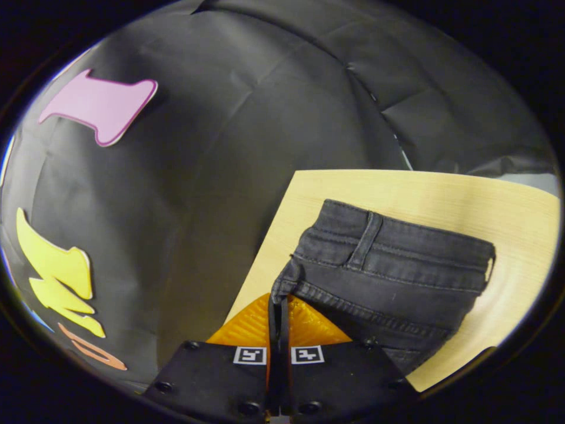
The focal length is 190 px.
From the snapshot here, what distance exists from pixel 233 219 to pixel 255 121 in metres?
0.246

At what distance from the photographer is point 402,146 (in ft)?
1.925

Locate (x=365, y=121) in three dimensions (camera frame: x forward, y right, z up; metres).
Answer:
(0.435, 0.234, 0.289)

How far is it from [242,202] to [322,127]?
10.97 inches

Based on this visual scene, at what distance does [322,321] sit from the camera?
0.312 feet

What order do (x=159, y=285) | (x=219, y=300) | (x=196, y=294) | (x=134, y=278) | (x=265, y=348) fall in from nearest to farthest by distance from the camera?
1. (x=265, y=348)
2. (x=134, y=278)
3. (x=159, y=285)
4. (x=196, y=294)
5. (x=219, y=300)

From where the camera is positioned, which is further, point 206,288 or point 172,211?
point 206,288

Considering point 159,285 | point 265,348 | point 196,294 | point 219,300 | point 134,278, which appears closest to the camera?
point 265,348

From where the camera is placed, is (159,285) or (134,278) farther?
(159,285)

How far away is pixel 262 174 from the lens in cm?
40.5

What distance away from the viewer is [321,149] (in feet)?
1.412

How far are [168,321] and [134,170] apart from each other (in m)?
0.382

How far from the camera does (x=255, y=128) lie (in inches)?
14.38

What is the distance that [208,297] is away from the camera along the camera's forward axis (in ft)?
1.235

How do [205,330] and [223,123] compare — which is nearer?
[223,123]

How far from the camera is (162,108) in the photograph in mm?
244

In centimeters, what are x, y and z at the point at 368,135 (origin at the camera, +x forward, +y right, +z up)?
(44.9, 24.1, 24.3)

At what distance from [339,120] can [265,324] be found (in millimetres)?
485

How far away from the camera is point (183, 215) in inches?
12.34

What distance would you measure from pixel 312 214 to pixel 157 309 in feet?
1.346

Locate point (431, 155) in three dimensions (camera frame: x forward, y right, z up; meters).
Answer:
(0.513, 0.562, 0.247)

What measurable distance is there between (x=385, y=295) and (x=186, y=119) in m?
0.416

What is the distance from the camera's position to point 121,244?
0.241 metres
